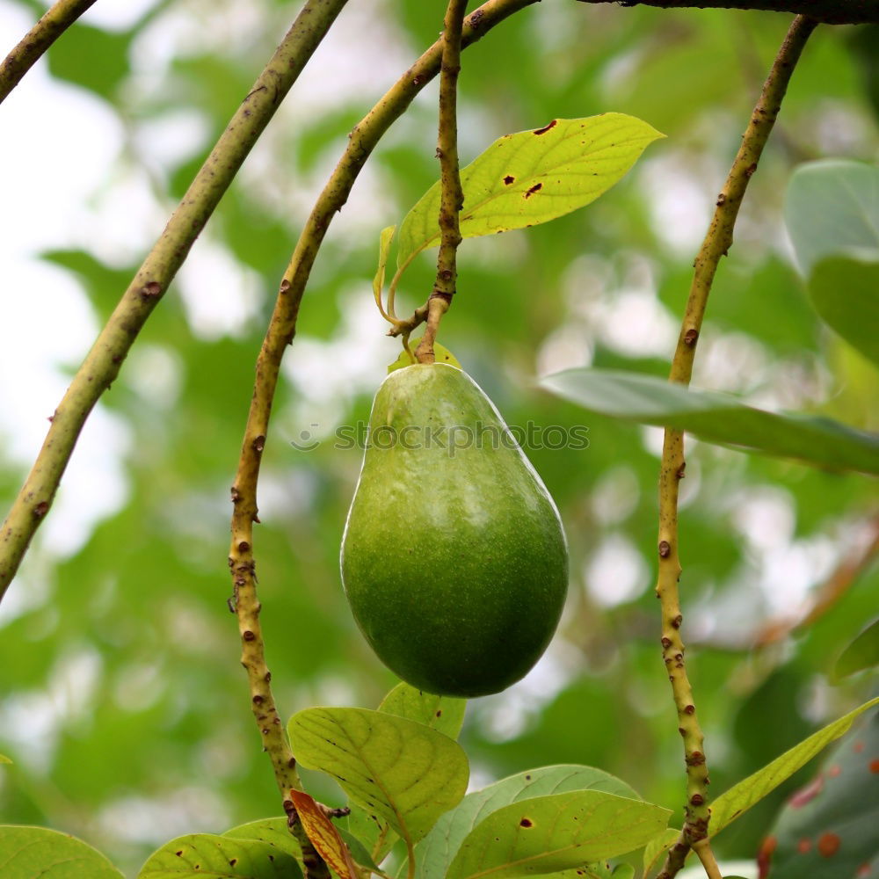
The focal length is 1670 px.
Straight-line distance, the green leaf at [533, 178] to the green avocado at [452, 540]: 14.6 centimetres.
Straight-line distance, pixel [441, 565] to pixel [794, 425]: 18.8 centimetres.
Straight-line distance, pixel [422, 482] to pixel [641, 386]: 19.5 centimetres.
From the viewpoint of this photo, the green leaf at [533, 178] is 65.4 centimetres away.
The range offset of pixel [422, 482] beyond pixel [794, 425] is 17.3 centimetres.
By my estimate, pixel [641, 386] is 46.3 centimetres from the camera.
Pixel [441, 565] lies at roughly 62.4 centimetres from the camera.
